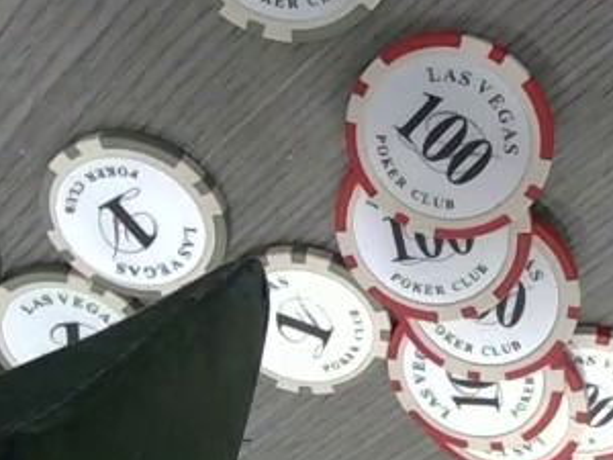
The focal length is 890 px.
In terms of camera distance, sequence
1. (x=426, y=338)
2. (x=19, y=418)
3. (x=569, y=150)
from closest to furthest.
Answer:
(x=19, y=418) < (x=569, y=150) < (x=426, y=338)

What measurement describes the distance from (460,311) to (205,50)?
7.2 centimetres

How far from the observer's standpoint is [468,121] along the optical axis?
0.536ft

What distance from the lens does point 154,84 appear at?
18.2 cm

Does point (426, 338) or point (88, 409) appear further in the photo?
point (426, 338)

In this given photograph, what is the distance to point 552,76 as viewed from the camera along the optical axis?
16.0 centimetres

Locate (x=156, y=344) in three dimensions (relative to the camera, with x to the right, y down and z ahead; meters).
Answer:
(-0.017, 0.014, 0.114)

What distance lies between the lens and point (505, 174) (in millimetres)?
165

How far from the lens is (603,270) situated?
0.18 meters

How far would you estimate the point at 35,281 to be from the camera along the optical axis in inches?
8.41

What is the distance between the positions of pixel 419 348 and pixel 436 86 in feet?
0.20

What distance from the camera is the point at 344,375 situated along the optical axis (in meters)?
0.21

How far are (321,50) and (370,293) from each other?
0.05 meters

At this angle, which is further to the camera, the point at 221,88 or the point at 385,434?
the point at 385,434

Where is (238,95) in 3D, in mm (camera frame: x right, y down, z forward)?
(-12, -26, 179)

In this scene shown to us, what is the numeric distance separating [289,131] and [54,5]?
0.160ft

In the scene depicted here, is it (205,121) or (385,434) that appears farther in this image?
(385,434)

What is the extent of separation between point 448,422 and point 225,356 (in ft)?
0.26

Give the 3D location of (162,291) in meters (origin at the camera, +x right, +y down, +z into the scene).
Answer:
(-0.030, 0.013, 0.207)

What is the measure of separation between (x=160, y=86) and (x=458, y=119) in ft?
0.19

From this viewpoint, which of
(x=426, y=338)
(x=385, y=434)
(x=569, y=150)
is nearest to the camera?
(x=569, y=150)

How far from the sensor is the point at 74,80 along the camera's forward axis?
186 mm

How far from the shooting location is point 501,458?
202 millimetres
